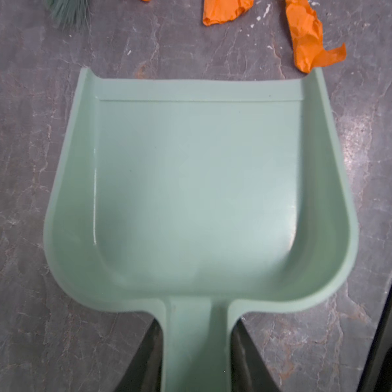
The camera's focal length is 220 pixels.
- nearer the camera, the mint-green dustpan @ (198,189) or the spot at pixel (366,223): mint-green dustpan @ (198,189)
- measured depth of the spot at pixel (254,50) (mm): 211
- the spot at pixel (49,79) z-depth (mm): 237
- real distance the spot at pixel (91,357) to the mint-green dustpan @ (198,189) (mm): 189
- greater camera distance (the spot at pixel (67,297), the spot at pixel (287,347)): spot at pixel (67,297)
